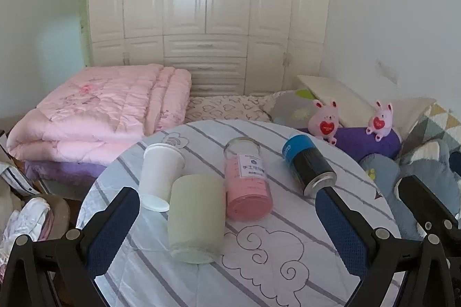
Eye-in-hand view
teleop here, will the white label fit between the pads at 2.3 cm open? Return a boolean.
False
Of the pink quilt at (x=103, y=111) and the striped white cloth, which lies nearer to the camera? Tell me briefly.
The striped white cloth, by the look of it.
